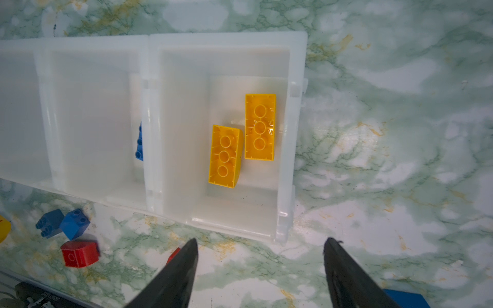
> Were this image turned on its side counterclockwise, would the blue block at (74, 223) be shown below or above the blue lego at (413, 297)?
below
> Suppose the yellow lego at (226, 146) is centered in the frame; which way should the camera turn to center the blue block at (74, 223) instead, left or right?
left
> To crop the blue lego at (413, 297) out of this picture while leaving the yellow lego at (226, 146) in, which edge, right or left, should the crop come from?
right
